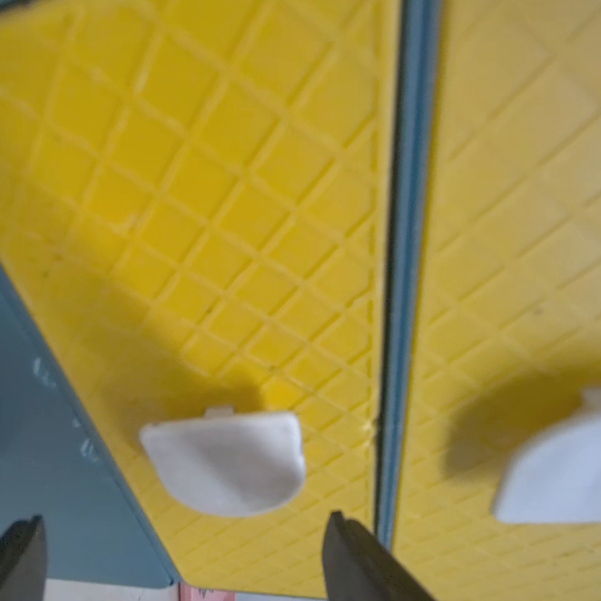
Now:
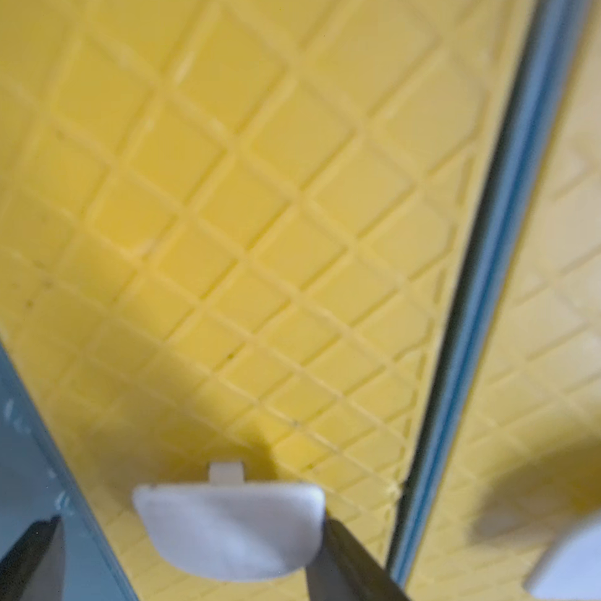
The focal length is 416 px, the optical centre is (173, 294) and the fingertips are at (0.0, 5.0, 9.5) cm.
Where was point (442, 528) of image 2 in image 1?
[416, 462]
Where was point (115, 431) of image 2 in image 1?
[124, 382]
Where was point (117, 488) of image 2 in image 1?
[130, 434]
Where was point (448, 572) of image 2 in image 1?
[431, 507]
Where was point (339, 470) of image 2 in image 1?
[317, 411]
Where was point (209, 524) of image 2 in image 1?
[208, 460]
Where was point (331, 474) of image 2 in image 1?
[310, 415]
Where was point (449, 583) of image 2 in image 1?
[434, 519]
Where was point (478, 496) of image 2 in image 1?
[443, 431]
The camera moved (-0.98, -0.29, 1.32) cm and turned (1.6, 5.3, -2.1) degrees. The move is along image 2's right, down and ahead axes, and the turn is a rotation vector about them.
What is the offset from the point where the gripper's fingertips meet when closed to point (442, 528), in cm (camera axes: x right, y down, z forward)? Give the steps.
Match in image 1: (416, 462)
Lens distortion: small
Corrected for the turn = (416, 462) rotated by (-1.6, -5.3, 2.1) degrees = (363, 475)
Disparity in x = 363 - 442 = -79 px
Pixels from centre = 363 - 173 = 190 px
Depth = (focal length * move right - pixels from centre * move ahead) / disparity = (416 * (-0.98) - 190 * 1.32) / (-79) = (-407.68 - 250.8) / (-79) = -658.48 / (-79) = 8.3 cm
Right of the camera: about 5.4 cm
Down from the camera: about 4.4 cm
From the fingertips = (right, down, depth) - fingertips = (5.4, 4.4, 8.3) - (0.0, 5.0, 9.5) = (5.4, -0.6, -1.2) cm
Between the fingers? no
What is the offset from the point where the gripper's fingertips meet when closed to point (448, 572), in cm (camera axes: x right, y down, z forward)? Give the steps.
Match in image 1: (431, 507)
Lens distortion: small
Corrected for the turn = (431, 507) rotated by (-1.6, -5.3, 2.1) degrees = (376, 519)
Disparity in x = 376 - 448 = -72 px
Pixels from centre = 376 - 173 = 203 px
Depth = (focal length * move right - pixels from centre * move ahead) / disparity = (416 * (-0.98) - 203 * 1.32) / (-72) = (-407.68 - 267.96) / (-72) = -675.64 / (-72) = 9.4 cm
Right of the camera: about 6.2 cm
Down from the camera: about 5.9 cm
From the fingertips = (right, down, depth) - fingertips = (6.2, 5.9, 9.4) - (0.0, 5.0, 9.5) = (6.2, 0.9, -0.1) cm
Between the fingers? no
